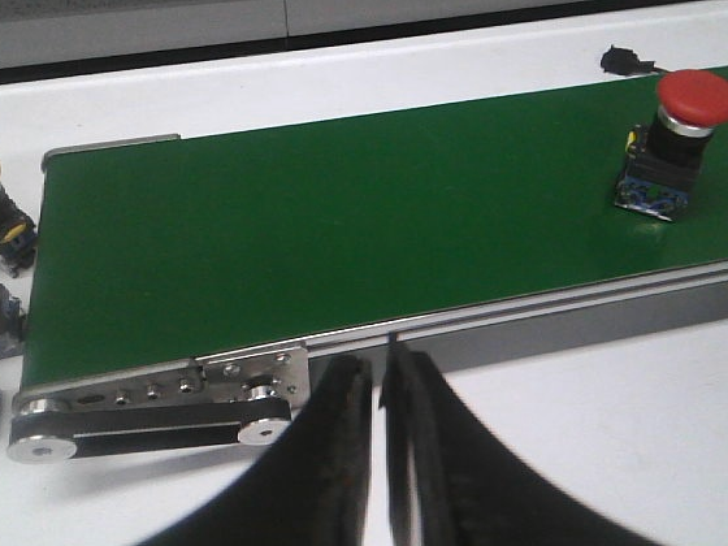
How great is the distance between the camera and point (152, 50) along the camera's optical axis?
0.53 m

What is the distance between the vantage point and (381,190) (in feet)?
1.20

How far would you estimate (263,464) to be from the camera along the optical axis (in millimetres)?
81

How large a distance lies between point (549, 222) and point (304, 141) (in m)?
0.15

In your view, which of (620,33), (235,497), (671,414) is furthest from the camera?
(620,33)

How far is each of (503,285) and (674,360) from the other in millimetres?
130

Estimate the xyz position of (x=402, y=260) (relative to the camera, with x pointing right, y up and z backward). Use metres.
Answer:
(0.020, 0.007, -0.337)

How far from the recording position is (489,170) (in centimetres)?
37.4

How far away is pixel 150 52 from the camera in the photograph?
0.54 metres

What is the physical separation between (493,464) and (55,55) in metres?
0.55

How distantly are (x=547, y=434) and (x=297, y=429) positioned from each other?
29.2 cm

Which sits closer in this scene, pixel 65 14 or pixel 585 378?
pixel 585 378

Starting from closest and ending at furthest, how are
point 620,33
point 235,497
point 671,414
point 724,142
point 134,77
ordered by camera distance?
point 235,497
point 671,414
point 724,142
point 134,77
point 620,33

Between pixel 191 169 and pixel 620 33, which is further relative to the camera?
pixel 620 33

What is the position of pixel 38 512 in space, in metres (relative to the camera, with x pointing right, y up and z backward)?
(-0.164, -0.120, -0.331)

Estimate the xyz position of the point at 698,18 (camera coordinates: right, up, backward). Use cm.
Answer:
(31.1, 23.6, -58.3)

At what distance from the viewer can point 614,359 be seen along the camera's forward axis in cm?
37.9

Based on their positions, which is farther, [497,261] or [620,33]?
[620,33]

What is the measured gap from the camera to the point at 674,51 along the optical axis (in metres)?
0.56

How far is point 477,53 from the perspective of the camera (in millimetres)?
550

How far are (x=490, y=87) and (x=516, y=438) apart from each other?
0.30 meters

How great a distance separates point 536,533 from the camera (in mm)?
63

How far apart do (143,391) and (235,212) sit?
4.23 inches
